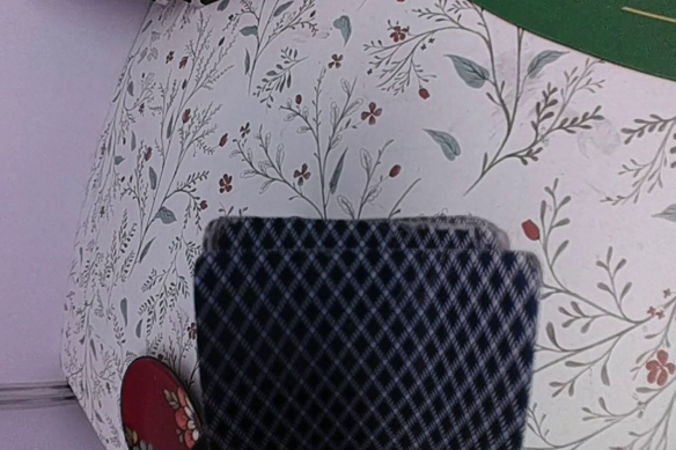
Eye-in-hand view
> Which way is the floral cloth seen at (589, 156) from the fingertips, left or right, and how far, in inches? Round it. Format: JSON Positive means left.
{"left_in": -5}
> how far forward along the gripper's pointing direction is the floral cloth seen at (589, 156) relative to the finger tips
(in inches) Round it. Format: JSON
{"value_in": 4}
